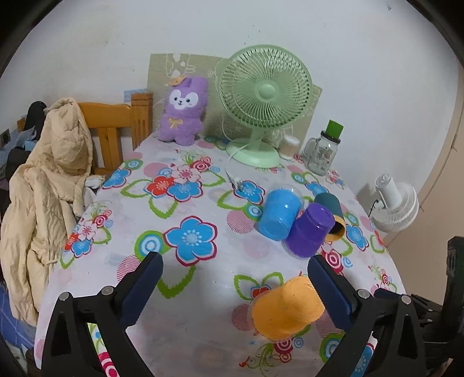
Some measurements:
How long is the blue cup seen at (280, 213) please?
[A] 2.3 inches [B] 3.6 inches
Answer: [B] 3.6 inches
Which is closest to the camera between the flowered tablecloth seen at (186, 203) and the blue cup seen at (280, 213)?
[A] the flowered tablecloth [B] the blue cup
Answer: [B] the blue cup
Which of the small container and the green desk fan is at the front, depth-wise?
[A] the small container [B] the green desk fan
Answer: [B] the green desk fan
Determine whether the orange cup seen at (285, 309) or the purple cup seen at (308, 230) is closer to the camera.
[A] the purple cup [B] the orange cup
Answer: [B] the orange cup
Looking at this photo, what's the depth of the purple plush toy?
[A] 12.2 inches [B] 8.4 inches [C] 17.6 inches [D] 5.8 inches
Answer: [C] 17.6 inches
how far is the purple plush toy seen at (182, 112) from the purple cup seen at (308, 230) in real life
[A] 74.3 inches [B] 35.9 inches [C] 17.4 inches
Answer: [C] 17.4 inches
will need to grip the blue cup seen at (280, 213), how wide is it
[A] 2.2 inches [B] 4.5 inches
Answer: [A] 2.2 inches
